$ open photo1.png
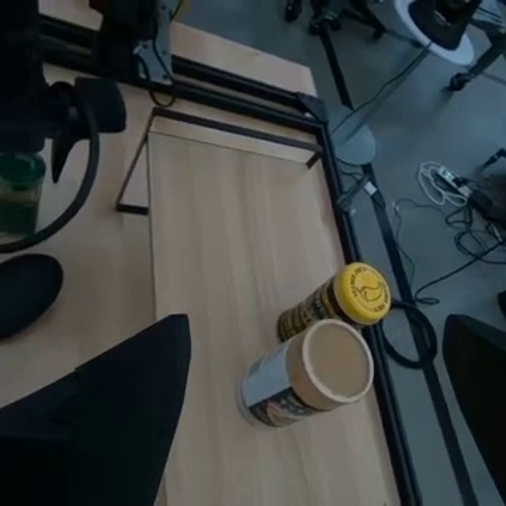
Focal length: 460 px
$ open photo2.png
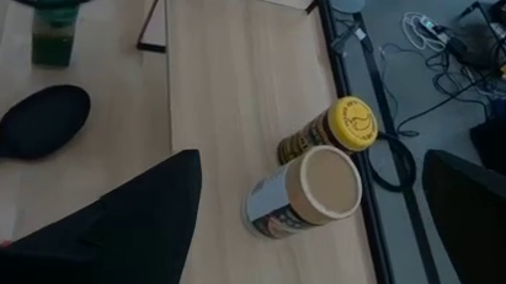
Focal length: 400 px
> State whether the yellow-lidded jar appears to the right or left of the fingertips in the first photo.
right
